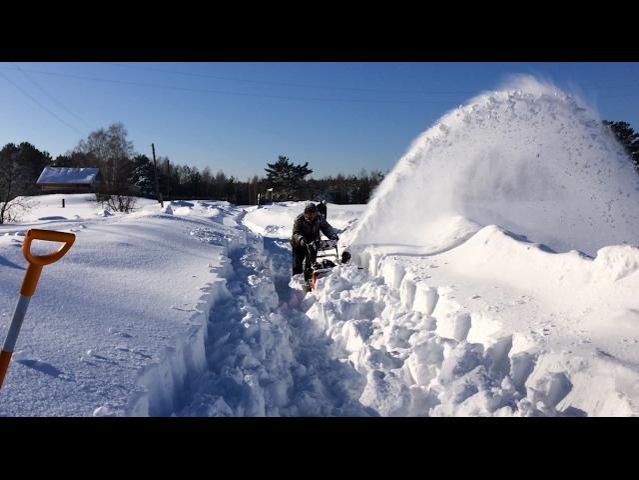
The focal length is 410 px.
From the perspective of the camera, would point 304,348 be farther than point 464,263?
No

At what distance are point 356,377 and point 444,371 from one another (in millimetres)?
938

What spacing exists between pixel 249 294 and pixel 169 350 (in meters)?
3.37

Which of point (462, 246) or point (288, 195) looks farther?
point (288, 195)

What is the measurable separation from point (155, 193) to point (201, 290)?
2874 cm

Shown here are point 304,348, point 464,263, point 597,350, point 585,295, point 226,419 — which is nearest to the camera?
point 226,419

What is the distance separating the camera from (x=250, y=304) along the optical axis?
20.1 ft

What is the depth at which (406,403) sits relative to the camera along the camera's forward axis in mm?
3537

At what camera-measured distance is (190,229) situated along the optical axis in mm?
12344

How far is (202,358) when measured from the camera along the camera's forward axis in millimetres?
3957

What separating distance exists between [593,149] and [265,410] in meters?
10.1

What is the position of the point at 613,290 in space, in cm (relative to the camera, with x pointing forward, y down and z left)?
(398, 49, -285)

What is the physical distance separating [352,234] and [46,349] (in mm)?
9045

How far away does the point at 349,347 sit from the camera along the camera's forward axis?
16.1ft

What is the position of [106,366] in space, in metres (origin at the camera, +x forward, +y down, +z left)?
(2.98, 0.92, 1.55)

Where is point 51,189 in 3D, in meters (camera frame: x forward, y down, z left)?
(31.92, -3.91, 20.80)

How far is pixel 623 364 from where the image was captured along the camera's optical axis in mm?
2959

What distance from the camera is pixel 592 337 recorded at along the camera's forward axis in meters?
3.51

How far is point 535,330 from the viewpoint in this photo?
381cm

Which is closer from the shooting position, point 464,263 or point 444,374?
point 444,374

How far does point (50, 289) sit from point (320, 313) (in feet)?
10.9

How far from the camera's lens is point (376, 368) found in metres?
4.06

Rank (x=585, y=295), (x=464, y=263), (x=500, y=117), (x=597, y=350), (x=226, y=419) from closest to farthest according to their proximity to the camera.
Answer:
(x=226, y=419) < (x=597, y=350) < (x=585, y=295) < (x=464, y=263) < (x=500, y=117)
